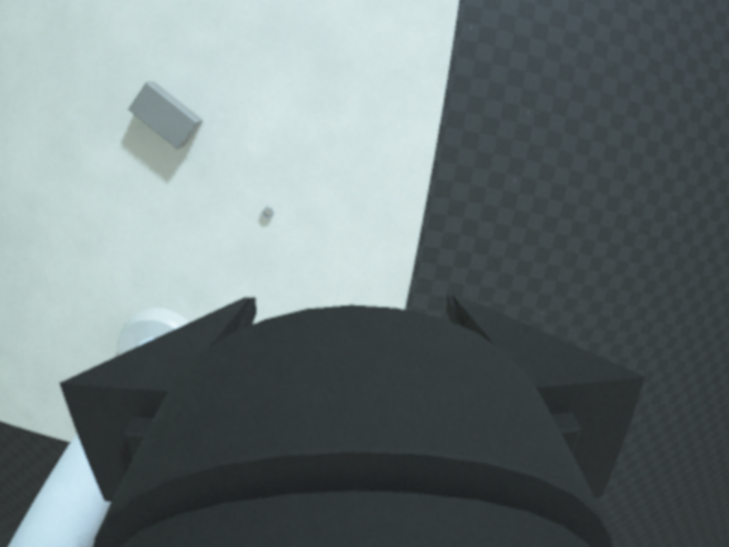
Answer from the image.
For a straight-on approach to the block, shift the end effector 153 millimeters to the left and 54 millimeters up.
The end effector points straight at pixel (218, 143) after shifting 113 millimeters to the left and 26 millimeters up.
Counting only the direction the gripper points, the block is ahead of the jaw tips by 243 millimeters.
Seen from the camera, pixel (218, 143) lies at a depth of 411 millimeters.
